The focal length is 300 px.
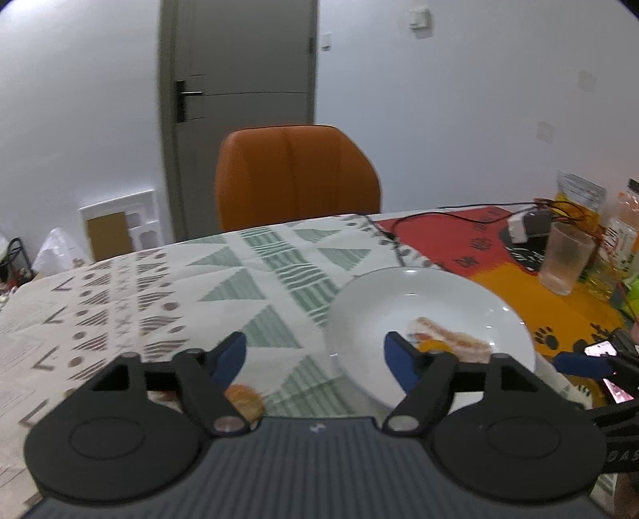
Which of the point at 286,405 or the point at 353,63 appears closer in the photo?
the point at 286,405

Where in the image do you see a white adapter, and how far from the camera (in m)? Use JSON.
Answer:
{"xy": [527, 225], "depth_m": 0.496}

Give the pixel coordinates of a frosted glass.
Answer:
[565,257]

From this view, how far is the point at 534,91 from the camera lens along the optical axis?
53.1 centimetres

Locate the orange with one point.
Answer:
[433, 344]

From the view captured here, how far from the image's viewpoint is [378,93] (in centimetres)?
111.0

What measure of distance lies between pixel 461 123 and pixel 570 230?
0.591 metres

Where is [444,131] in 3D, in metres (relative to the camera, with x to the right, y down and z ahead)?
(0.439, -0.464, 0.878)

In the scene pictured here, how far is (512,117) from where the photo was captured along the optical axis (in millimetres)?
629

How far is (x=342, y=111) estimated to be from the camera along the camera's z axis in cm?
138.1

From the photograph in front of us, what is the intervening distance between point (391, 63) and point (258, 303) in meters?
1.146

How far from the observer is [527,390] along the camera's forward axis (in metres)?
0.068

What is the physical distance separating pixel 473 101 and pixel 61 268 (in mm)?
1896

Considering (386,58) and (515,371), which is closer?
(515,371)

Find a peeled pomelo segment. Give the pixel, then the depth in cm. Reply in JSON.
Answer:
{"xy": [451, 337], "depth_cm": 25.9}

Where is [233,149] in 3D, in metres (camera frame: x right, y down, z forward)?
(-0.199, -0.279, 0.653)

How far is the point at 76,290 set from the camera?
0.328 m

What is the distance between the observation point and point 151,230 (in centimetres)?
146.9

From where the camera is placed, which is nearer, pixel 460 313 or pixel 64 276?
pixel 460 313

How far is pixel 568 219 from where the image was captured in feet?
1.473

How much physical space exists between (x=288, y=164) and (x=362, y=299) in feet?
1.869

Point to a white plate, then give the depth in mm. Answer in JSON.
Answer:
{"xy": [399, 295], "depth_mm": 324}
